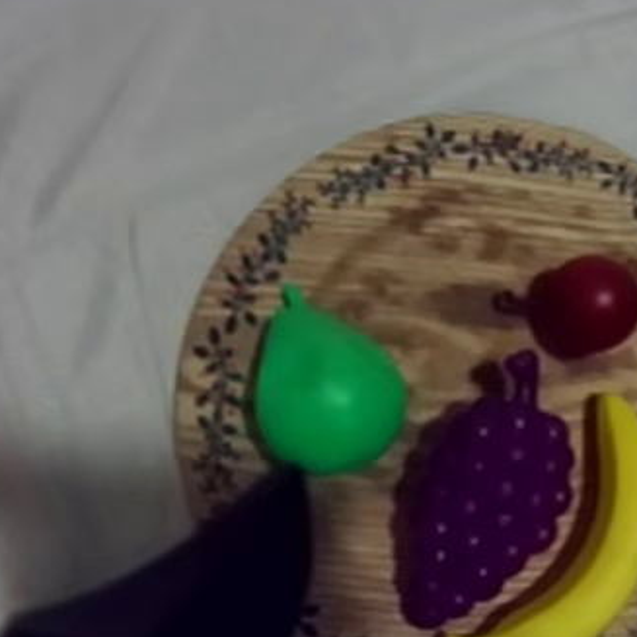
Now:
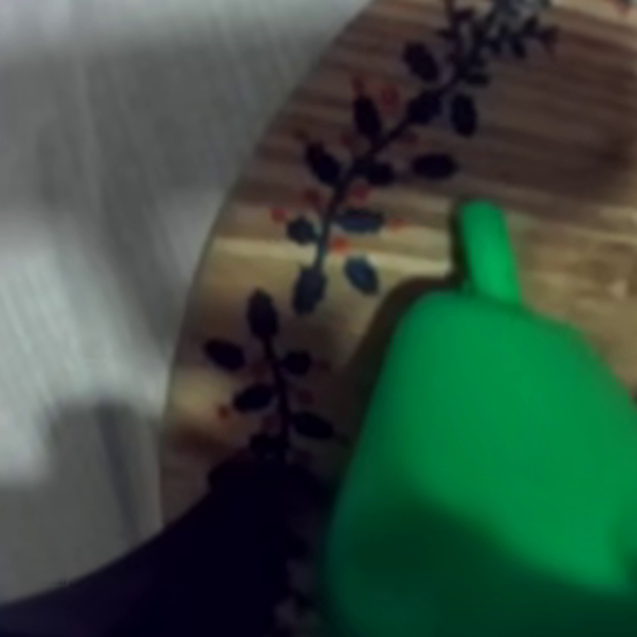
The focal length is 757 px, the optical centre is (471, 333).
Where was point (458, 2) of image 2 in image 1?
[275, 217]
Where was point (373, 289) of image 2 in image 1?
[255, 323]
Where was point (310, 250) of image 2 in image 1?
[230, 310]
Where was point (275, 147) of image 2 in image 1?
[215, 275]
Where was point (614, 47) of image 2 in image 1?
[334, 224]
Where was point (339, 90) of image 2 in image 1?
[235, 253]
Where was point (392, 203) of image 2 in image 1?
[259, 291]
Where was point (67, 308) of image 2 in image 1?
[132, 348]
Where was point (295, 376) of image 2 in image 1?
[228, 358]
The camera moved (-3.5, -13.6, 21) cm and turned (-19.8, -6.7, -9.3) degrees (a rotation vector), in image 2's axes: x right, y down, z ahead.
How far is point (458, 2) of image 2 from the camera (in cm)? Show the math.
Match in image 1: (275, 217)
Lens distortion: too large to triangulate
Depth ≈ 13.2 cm
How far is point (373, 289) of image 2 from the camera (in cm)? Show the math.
Match in image 1: (255, 323)
Lens distortion: small
Corrected for the turn = (255, 323) rotated by (19.8, 6.7, 9.3) degrees = (363, 24)
Parallax in y = 24 - 289 = -265 px
Pixels from centre = 24 - 333 = -309 px
Depth = (focal length · move down - pixels from centre · move ahead) / parallax = (757 · (-13.6) - (-309) · 21) / (-265) = (-10295.2 - (-6489)) / (-265) = -3806.2 / (-265) = 14.4 cm
